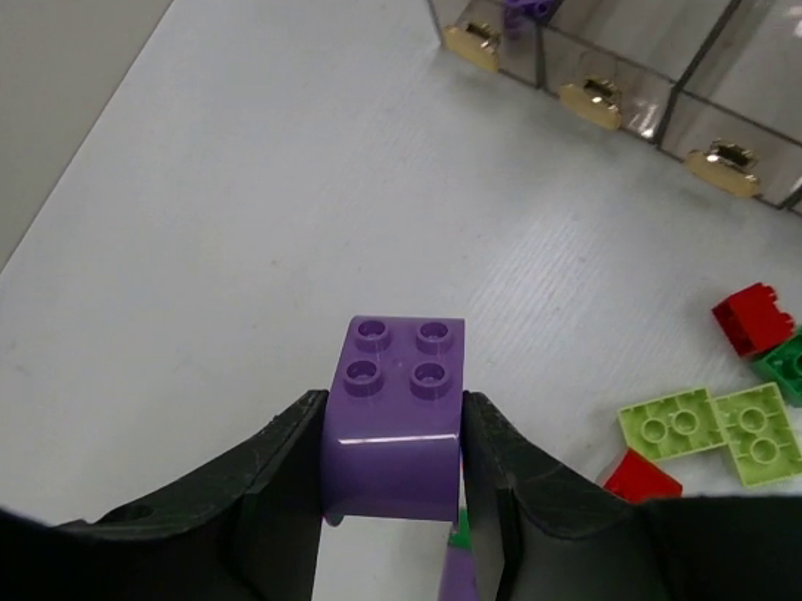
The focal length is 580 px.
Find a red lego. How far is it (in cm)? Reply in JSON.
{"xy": [757, 326], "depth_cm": 28.9}
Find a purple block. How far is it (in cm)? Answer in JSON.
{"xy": [389, 461], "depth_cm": 12.9}
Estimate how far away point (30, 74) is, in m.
0.385
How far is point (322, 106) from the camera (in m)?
0.398
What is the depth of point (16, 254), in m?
0.441
